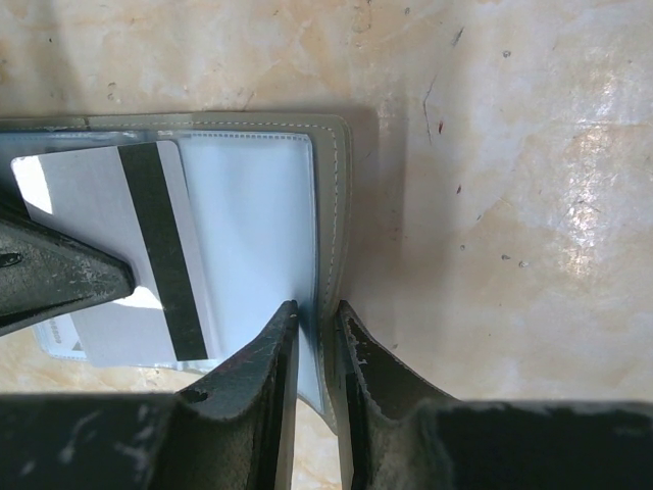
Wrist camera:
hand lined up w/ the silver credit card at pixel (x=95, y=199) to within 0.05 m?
no
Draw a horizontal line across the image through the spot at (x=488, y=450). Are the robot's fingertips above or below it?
In the image, the robot's fingertips are above the spot at (x=488, y=450).
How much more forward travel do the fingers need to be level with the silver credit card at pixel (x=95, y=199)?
Close to 0.03 m.
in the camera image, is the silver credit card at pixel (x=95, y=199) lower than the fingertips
No.
